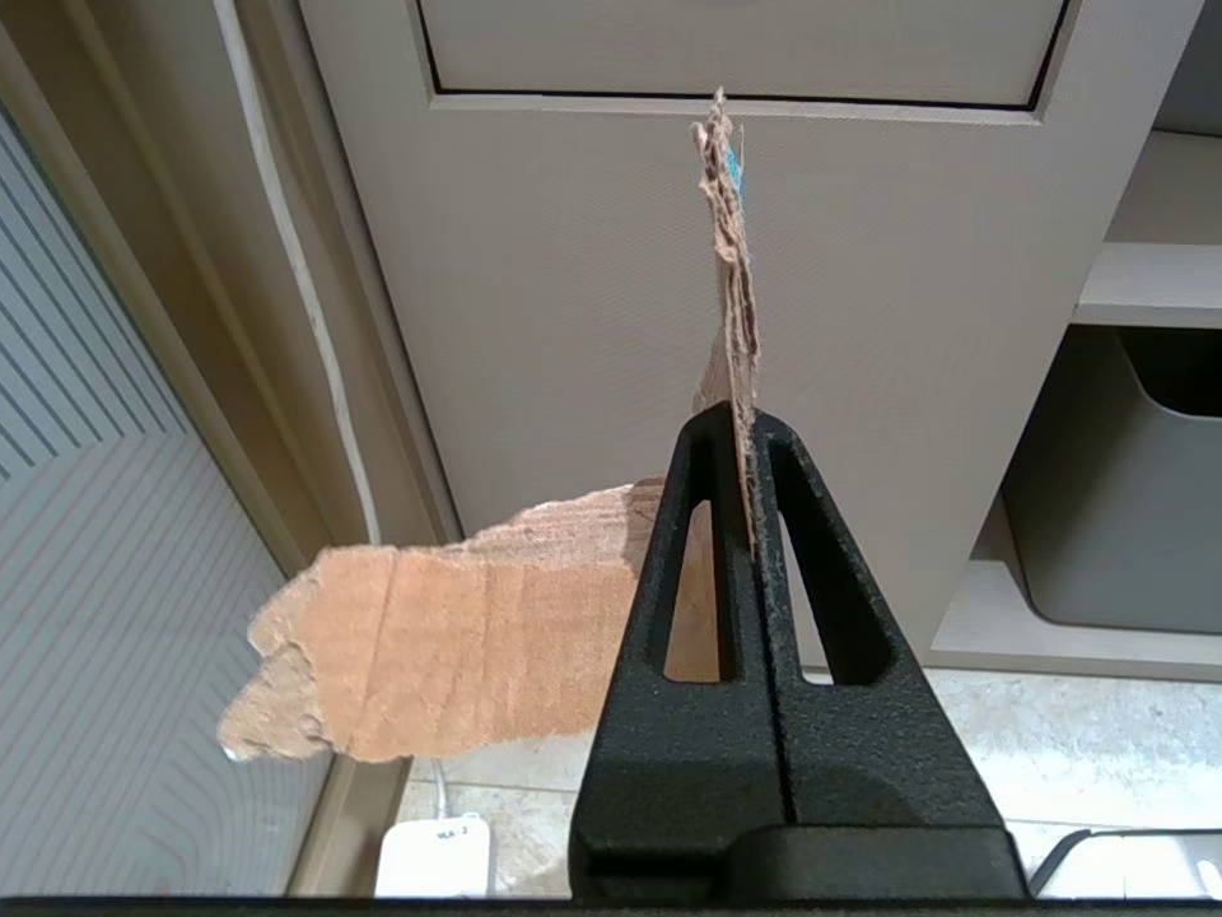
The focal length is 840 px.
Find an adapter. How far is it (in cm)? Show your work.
Position in the image: (441, 856)
Endpoints: (390, 829), (490, 829)
Size in the image = 490 - 390 = 100 px
Actual size ~ 8.1 cm
Distance = focal length * actual size / size in the image = 840 * 8.1 / 100 = 68.0 cm
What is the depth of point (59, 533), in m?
0.379
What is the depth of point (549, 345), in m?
0.529
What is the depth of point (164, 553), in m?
0.449
